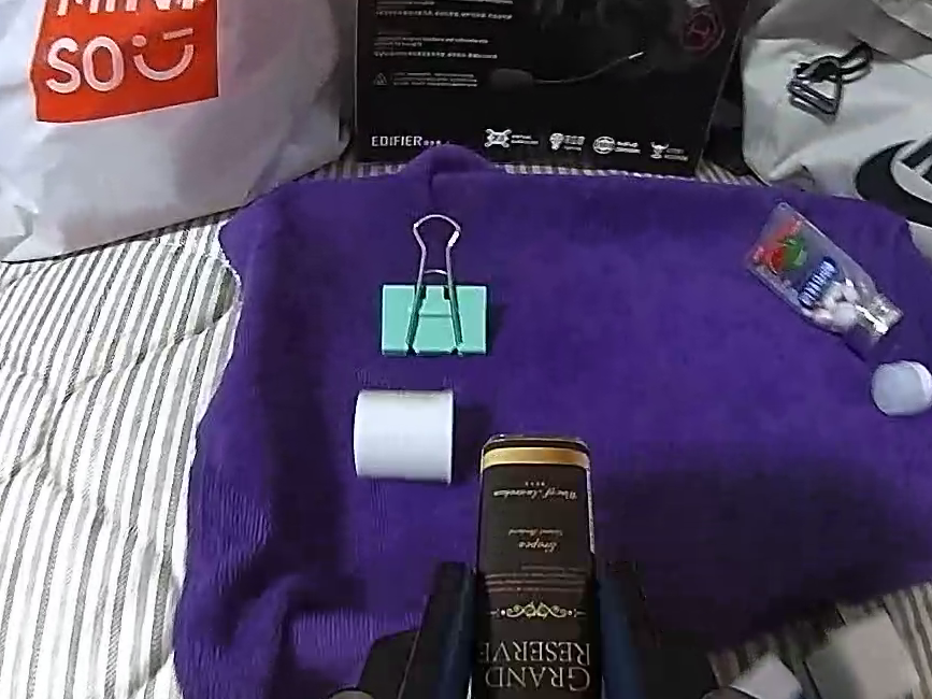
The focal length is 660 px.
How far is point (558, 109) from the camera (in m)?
0.340
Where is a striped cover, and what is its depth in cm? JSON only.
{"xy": [39, 442], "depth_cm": 21.2}
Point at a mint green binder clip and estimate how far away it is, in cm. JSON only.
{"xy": [434, 311], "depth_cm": 25.2}
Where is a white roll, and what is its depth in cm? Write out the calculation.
Location: (403, 433)
Edges: (353, 435), (453, 437)
Apparent size = sqrt((453 - 353)**2 + (437 - 435)**2) = 100 px
Actual size ~ 3.1 cm
Distance = focal length * actual size / apparent size = 660 * 3.1 / 100 = 20.5 cm
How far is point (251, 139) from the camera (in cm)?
27.6
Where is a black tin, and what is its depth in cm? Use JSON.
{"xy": [536, 614], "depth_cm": 11.1}
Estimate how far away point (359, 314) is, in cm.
26.2
